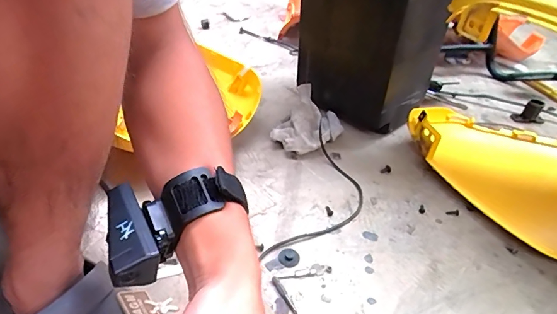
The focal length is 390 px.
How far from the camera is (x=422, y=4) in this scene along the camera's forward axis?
57.1cm

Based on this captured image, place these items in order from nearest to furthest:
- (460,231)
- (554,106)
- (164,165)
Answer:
(164,165), (460,231), (554,106)

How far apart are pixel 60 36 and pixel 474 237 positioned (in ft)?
1.692

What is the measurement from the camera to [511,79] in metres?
0.840

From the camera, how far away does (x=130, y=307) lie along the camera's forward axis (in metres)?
0.342

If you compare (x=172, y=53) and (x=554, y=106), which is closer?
(x=172, y=53)

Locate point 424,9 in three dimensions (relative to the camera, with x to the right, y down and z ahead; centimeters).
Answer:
(22.7, -22.9, 60.0)

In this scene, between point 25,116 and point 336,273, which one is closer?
point 25,116

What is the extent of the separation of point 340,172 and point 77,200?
40.7cm

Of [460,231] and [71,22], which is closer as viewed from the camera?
[71,22]

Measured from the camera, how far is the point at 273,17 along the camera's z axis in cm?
108.0

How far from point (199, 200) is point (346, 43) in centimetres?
41.1

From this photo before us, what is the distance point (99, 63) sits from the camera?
209mm

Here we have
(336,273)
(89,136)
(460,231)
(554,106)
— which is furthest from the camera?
(554,106)

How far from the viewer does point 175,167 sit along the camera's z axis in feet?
0.942

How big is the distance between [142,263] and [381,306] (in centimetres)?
28.7

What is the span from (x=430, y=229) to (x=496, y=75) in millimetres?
507

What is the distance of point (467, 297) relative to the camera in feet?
1.455

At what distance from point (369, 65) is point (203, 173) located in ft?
1.264

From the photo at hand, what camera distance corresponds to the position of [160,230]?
27.1 centimetres

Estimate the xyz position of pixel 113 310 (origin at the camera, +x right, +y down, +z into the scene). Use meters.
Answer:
(-0.141, 0.131, 0.332)

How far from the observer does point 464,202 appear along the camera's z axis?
0.546 m

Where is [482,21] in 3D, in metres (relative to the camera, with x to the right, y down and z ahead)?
(0.241, -0.160, 0.458)
